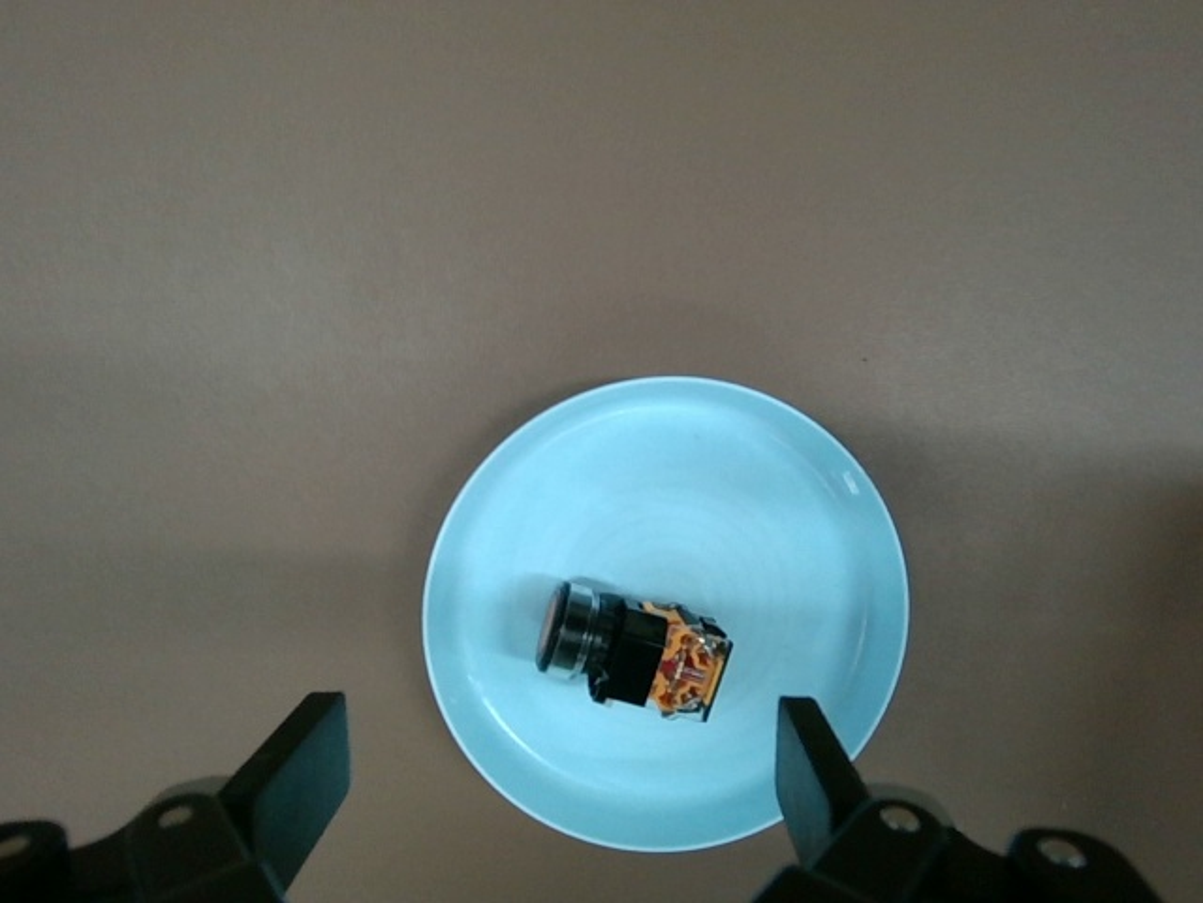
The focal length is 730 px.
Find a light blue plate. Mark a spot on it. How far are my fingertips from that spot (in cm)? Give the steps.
Where the fingertips would meet: pixel (561, 735), depth ~ 16.4 cm
Light blue plate: pixel (696, 493), depth ~ 29.0 cm
Forward = object depth - fingertip depth = 29.0 - 16.4 = 12.6 cm
Right of the fingertips ~ 4.6 cm
Down from the fingertips ~ -4.9 cm
Distance = sqrt(forward**2 + right**2 + down**2) = sqrt(12.6**2 + 4.6**2 + (-4.9)**2) = 14.3 cm
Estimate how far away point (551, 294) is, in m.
0.281
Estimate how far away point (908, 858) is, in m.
0.096
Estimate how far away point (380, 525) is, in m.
0.286
